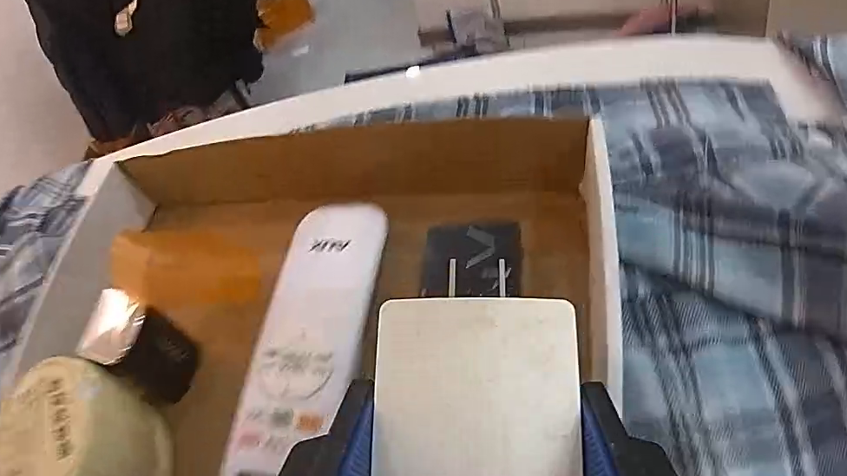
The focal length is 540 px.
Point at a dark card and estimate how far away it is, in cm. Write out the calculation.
Position in the image: (471, 256)
Edge pixels: (422, 258), (522, 258)
Size in the image = 522 - 422 = 100 px
True size ≈ 3.5 cm
Depth = focal length · true size / size in the image = 540 · 3.5 / 100 = 18.9 cm
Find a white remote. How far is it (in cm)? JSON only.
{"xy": [309, 338], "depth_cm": 18.0}
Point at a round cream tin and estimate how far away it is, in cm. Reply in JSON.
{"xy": [79, 451], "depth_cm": 13.3}
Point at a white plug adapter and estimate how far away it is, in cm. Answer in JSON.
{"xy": [476, 403], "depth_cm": 11.1}
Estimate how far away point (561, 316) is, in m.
0.122
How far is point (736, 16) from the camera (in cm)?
118.7
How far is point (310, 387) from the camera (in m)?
0.169
